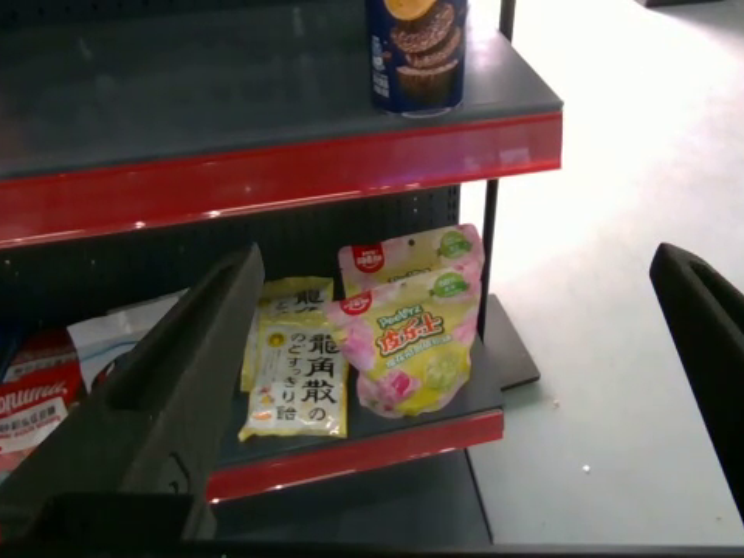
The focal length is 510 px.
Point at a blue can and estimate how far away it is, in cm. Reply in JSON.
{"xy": [414, 25], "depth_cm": 31.3}
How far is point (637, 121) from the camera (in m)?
2.262
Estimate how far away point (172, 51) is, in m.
0.454
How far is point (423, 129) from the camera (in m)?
0.351
